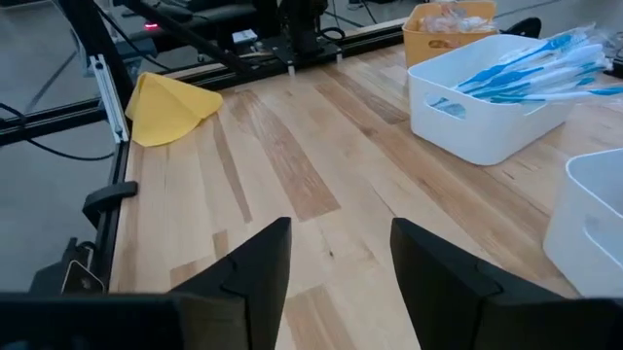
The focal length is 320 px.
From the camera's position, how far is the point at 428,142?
0.41 metres

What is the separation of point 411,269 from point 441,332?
0.02 m

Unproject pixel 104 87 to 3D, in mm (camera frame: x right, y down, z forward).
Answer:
(-342, -148, 518)

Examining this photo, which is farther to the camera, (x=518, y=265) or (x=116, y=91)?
(x=116, y=91)

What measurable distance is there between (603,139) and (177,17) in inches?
36.65

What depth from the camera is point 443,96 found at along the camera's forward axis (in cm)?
34.5

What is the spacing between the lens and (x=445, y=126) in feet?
1.20

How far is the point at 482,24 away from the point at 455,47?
46 millimetres

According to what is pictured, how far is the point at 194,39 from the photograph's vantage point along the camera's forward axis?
0.56m

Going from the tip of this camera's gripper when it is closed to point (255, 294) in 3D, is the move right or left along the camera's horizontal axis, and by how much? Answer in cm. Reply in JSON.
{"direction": "left", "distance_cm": 2.2}

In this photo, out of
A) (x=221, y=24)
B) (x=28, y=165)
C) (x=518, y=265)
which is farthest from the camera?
(x=28, y=165)

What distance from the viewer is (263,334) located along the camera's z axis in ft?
0.23

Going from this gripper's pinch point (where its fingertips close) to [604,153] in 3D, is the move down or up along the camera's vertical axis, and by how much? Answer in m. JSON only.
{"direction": "up", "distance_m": 0.036}

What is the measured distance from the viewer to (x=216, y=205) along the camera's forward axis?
0.36 metres

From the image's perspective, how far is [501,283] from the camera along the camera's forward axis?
0.06 m

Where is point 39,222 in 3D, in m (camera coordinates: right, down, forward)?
(-1.420, 0.238, 1.634)

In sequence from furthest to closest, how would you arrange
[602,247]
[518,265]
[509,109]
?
[509,109] → [518,265] → [602,247]

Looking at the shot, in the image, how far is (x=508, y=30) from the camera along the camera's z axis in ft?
2.06

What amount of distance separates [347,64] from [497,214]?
1.480ft

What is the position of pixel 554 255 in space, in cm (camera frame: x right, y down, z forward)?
(19.5, 6.3, 25.2)

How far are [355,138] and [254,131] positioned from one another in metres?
0.15

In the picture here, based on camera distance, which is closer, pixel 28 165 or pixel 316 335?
pixel 316 335

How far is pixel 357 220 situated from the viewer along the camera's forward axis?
317mm

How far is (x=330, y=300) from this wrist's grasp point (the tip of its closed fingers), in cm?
16.6

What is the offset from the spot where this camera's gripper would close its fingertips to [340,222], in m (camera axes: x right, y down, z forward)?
(0.018, 0.027, 0.209)

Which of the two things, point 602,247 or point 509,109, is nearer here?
point 602,247

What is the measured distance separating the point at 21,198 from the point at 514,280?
8.056 ft
